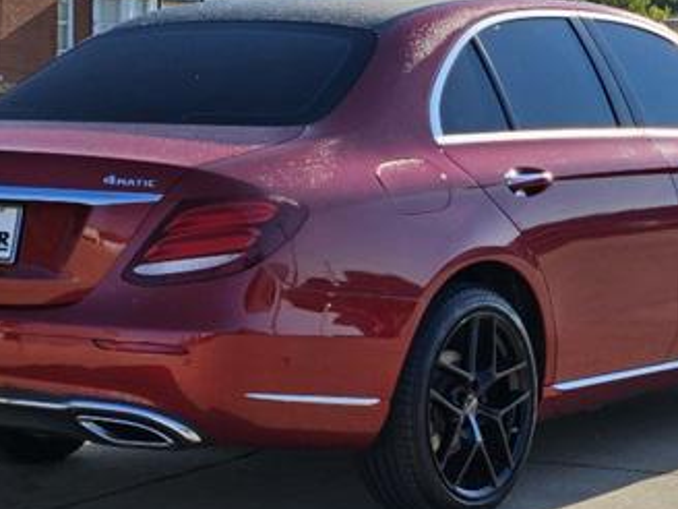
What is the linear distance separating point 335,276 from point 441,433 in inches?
28.3

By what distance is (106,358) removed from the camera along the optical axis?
5.42 m

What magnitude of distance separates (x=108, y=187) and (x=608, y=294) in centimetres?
191

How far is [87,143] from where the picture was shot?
5770 mm

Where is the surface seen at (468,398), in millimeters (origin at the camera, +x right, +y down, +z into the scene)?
(387, 430, 6066)

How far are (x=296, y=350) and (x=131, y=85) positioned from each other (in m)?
1.27

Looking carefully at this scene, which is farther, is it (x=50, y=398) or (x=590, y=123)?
(x=590, y=123)

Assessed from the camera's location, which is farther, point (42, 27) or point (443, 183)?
point (42, 27)

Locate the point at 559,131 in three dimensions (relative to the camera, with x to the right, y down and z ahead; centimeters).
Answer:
(72, -40, 664)

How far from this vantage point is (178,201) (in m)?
5.47

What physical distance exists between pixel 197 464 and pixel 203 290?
1.69 m

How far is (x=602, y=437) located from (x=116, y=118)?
2.37 m

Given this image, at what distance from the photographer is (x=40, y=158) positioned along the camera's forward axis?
5.67 m

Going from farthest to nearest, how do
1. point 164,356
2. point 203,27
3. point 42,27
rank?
point 42,27 > point 203,27 > point 164,356

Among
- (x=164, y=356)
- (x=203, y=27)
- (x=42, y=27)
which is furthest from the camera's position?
(x=42, y=27)

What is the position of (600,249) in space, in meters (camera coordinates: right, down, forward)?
(0.85, -0.02, 6.58)

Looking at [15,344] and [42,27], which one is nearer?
[15,344]

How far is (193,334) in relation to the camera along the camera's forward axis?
5372mm

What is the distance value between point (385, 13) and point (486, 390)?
49.4 inches

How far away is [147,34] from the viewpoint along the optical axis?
676cm

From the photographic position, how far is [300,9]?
6.64 meters

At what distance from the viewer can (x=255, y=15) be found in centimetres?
664

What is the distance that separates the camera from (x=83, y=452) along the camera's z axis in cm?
724
